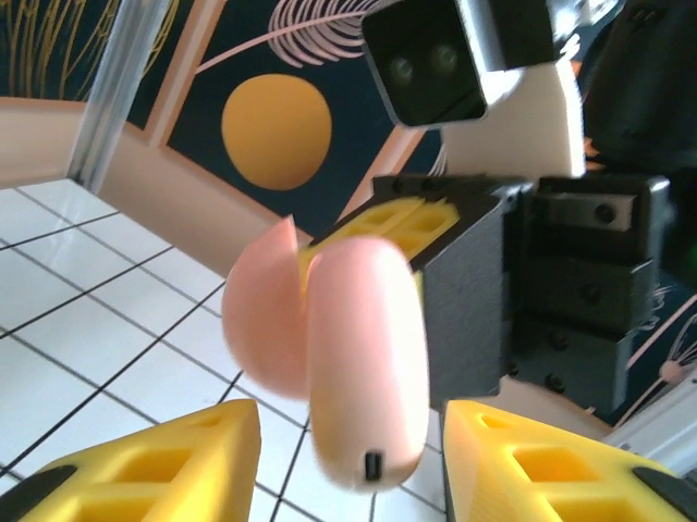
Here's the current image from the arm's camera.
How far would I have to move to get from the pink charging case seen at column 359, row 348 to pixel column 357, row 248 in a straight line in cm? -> roughly 2.1 cm
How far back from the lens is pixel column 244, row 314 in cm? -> roughly 8.7 cm
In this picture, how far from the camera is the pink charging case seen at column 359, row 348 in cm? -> roughly 6.6 cm
